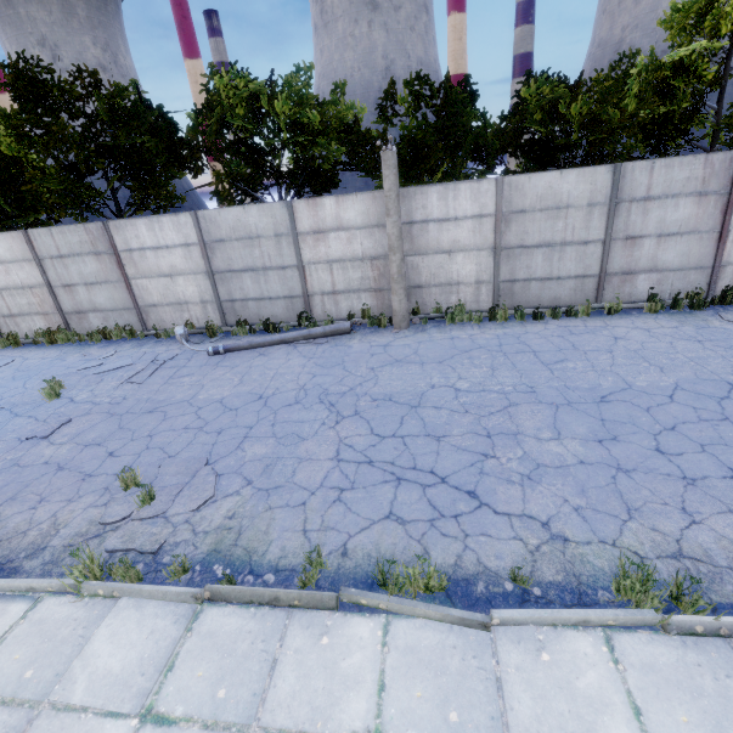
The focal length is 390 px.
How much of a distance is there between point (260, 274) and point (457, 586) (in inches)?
423

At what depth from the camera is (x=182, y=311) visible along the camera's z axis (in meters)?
13.4

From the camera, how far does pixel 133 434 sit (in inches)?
301

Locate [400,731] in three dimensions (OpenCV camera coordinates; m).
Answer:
(0.27, 2.87, 3.06)

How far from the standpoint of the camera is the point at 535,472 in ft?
17.9

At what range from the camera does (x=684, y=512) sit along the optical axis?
4.58 m

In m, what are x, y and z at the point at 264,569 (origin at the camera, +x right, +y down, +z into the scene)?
(-1.18, 2.36, 4.54)

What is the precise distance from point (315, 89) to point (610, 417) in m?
83.9

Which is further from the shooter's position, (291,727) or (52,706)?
(52,706)

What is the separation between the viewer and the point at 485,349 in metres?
9.43

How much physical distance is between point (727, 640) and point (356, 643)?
3.27 meters

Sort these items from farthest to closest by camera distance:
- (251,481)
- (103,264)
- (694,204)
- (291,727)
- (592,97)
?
(103,264) > (592,97) > (694,204) > (251,481) > (291,727)

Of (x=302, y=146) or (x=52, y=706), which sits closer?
(x=52, y=706)

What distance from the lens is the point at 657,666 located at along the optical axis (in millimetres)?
3239

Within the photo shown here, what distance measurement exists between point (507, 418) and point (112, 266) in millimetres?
13249

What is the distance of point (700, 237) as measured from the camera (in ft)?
33.8

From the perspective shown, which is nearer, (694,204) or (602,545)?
(602,545)

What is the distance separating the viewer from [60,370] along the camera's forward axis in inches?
448

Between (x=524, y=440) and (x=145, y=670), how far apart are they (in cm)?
545

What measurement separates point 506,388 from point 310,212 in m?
7.59

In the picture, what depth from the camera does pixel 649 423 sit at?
242 inches

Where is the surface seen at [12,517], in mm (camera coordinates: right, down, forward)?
(-5249, 2235, 5860)

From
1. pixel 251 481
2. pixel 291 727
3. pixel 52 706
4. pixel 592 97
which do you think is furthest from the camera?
pixel 592 97
